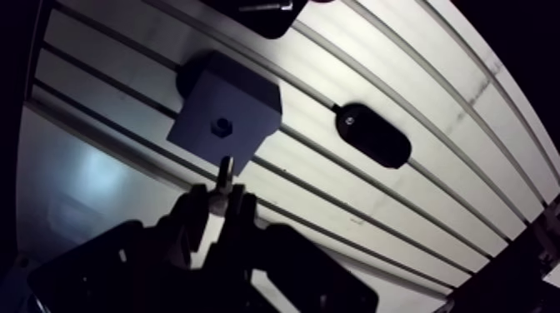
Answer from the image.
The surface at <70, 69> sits 29.5cm from the camera.
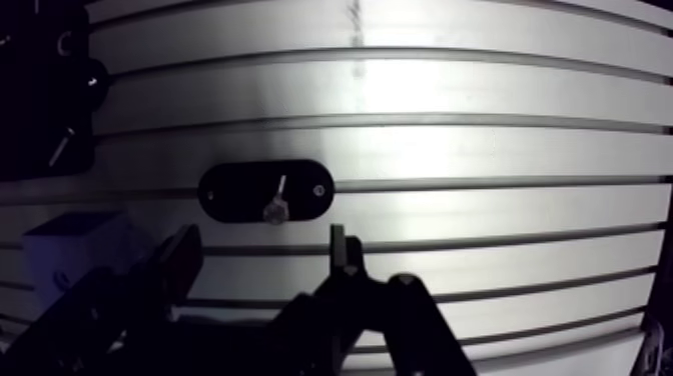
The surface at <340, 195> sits 29.1cm from the camera.
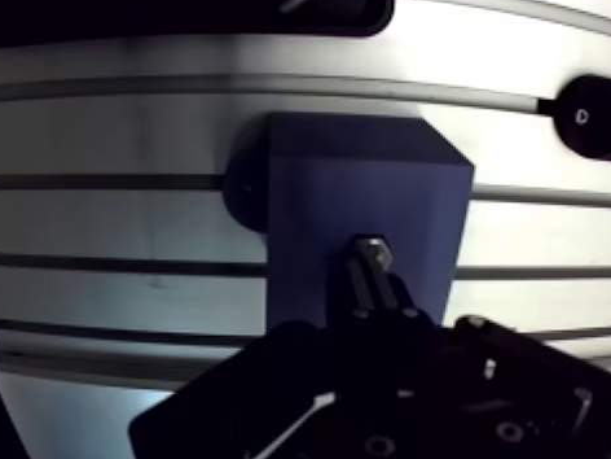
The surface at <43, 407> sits 29.6cm from the camera.
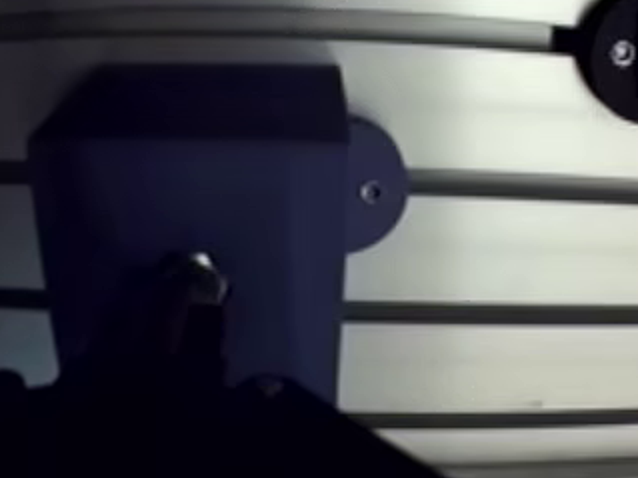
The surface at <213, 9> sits 22.6cm from the camera.
